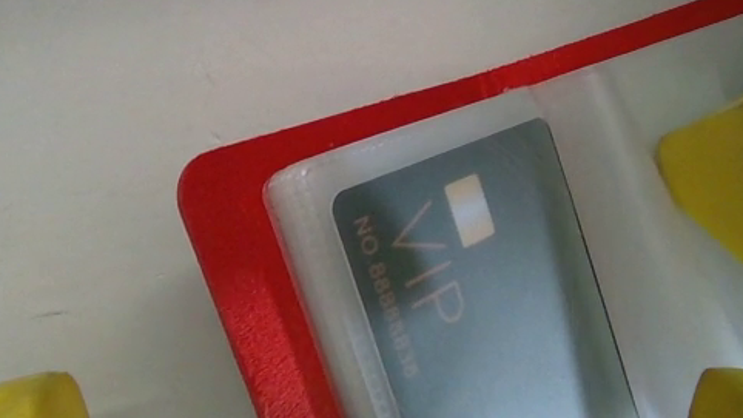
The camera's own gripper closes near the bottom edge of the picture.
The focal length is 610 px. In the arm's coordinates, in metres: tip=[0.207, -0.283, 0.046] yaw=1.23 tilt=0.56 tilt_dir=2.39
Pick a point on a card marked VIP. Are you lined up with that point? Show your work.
Card marked VIP: pixel (497, 318)
Going straight down, the gripper lands at: (385, 402)
Offset right in the image: about 0.021 m
Offset up in the image: about 0.011 m
Image right, in the arm's axes = (cos(yaw), sin(yaw)) = (cos(1.23), sin(1.23)) = (0.334, 0.942)
Image up, in the arm's axes = (-sin(yaw), cos(yaw)) = (-0.942, 0.334)
Move = offset right * image right + offset up * image up = 0.021 * (0.334, 0.942) + 0.011 * (-0.942, 0.334) = (-0.003, 0.023) m
Goal = tip + move = (0.207, -0.283) + (-0.003, 0.023) = (0.204, -0.260) m
Distance to move = sqrt((-0.003)^2 + 0.023^2) = 0.023 m
Lined up (within 0.02 m)? 0.023 >= 0.02, so no
